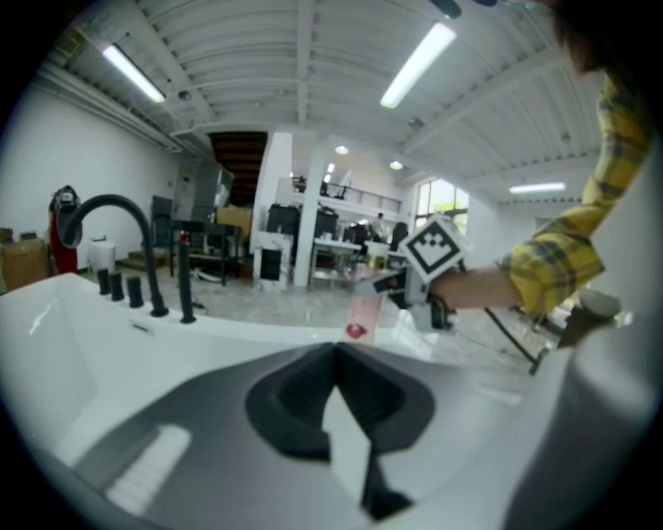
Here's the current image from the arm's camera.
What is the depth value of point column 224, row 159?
Roughly 8.7 feet

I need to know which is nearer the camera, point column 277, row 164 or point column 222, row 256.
Point column 222, row 256

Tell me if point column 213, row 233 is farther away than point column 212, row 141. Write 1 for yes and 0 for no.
0

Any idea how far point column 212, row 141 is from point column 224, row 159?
Roughly 1.6 feet

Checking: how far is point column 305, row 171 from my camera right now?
Roughly 23.4 feet

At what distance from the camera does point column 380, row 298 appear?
Roughly 0.9 feet

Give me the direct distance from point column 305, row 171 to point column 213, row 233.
Roughly 22.6 feet

